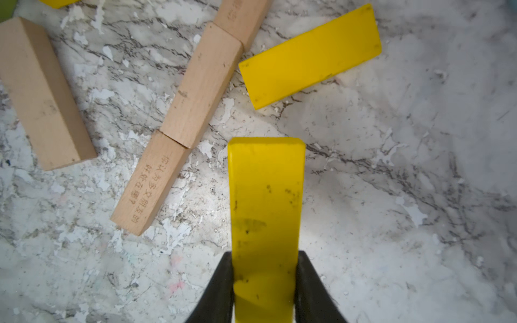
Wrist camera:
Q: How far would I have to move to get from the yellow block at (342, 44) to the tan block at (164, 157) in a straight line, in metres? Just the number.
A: 0.140
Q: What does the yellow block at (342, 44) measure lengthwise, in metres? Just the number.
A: 0.090
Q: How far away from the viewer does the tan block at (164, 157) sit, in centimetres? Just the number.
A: 12.9
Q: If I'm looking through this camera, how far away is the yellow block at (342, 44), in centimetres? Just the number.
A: 11.8
